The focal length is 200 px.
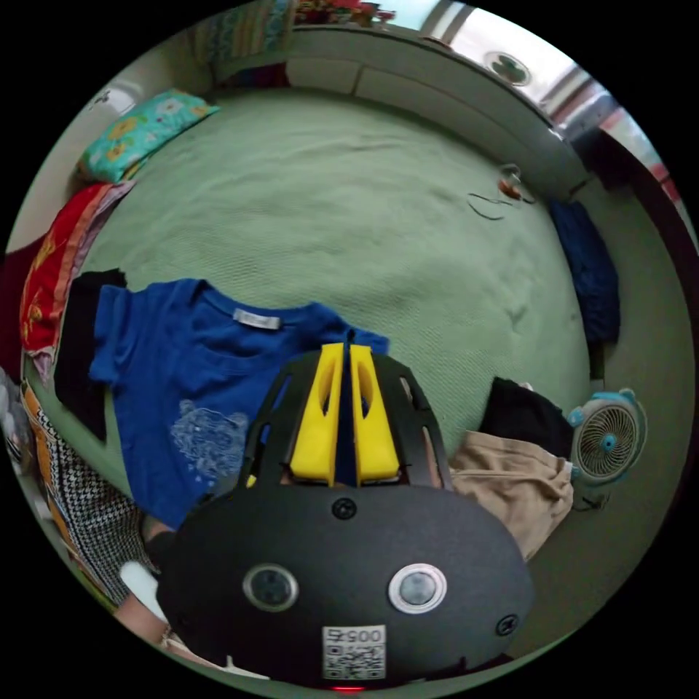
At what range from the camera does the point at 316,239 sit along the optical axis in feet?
1.128

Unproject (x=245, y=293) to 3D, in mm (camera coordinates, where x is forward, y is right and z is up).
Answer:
(305, -178, 103)

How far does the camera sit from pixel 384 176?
1.385 ft

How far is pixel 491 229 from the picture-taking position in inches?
18.56

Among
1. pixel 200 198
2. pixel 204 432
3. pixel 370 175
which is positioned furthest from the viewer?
pixel 370 175

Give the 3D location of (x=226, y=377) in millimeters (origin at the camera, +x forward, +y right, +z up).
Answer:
(283, -197, -36)

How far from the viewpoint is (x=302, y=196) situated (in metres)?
0.355

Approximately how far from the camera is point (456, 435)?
0.336 meters

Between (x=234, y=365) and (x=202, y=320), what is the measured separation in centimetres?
9.7

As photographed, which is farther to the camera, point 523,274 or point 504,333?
point 523,274

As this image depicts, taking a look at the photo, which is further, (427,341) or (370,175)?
(370,175)

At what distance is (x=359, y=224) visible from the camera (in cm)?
36.9

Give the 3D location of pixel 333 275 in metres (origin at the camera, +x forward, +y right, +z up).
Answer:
(0.339, -0.032, 0.138)

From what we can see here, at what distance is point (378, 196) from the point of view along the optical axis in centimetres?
39.9

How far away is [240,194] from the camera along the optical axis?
328 millimetres

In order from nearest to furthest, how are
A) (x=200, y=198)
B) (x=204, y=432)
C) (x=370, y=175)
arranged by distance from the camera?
(x=204, y=432) → (x=200, y=198) → (x=370, y=175)

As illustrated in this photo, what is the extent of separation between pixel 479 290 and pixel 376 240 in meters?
0.261

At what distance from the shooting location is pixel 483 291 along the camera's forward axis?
1.330ft

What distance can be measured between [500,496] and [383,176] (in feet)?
2.364

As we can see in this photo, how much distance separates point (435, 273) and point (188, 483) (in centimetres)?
62.2

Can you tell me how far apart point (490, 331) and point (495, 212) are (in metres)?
0.500

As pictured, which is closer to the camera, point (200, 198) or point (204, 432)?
point (204, 432)

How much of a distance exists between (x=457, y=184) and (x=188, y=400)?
92.2 centimetres
